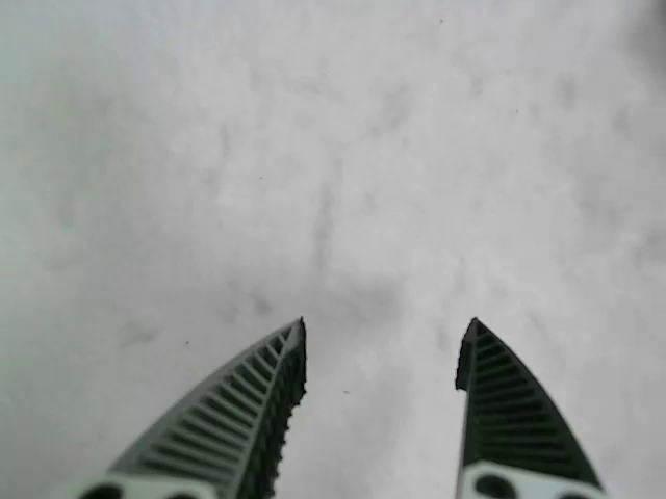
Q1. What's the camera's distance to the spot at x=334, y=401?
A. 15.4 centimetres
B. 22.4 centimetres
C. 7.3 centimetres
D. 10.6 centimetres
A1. A. 15.4 centimetres

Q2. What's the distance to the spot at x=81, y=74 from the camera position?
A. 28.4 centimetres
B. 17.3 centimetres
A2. B. 17.3 centimetres

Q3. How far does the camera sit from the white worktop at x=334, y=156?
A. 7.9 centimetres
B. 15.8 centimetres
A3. B. 15.8 centimetres

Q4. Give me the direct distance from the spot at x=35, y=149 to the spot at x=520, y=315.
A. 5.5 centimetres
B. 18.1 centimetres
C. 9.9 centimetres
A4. B. 18.1 centimetres

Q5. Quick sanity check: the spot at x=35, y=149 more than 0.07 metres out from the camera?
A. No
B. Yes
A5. B. Yes

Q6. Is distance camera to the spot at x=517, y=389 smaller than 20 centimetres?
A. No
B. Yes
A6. B. Yes

